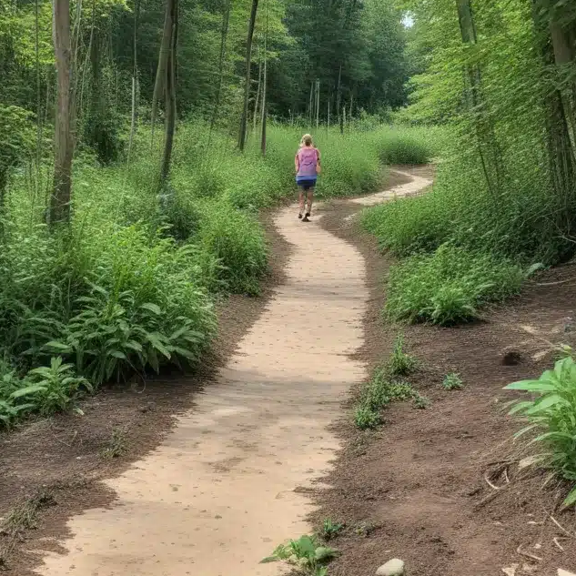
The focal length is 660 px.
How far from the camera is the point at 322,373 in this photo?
17.4 feet

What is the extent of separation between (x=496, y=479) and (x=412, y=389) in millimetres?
1652

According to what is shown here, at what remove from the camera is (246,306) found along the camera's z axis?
7464 millimetres

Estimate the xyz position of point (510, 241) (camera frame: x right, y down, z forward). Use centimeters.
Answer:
(267, -55, 795)

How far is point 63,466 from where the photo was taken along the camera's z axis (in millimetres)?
3502

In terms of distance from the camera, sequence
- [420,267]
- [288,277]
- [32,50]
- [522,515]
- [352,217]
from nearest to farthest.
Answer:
[522,515] < [420,267] < [288,277] < [32,50] < [352,217]

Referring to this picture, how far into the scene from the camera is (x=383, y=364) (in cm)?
520

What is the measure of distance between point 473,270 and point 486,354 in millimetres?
2005

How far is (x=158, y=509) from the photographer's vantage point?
309cm

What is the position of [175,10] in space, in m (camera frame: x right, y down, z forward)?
(-1.66, -4.09, 10.00)

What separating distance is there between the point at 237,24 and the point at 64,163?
15850 millimetres

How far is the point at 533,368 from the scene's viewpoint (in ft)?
14.7

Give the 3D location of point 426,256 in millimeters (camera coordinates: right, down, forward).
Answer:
(1797, -408, 8609)

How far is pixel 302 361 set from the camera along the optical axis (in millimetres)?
5645

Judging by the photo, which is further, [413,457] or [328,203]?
[328,203]

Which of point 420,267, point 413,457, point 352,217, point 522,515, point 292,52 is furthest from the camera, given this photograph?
point 292,52

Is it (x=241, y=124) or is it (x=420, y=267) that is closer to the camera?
(x=420, y=267)

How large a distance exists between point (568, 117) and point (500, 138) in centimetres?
171

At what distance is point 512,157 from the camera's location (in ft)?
27.8

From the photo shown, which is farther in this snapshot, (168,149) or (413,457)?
(168,149)

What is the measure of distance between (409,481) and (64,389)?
7.67 feet

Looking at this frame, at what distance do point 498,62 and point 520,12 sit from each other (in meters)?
0.71

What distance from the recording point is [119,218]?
7.62 metres
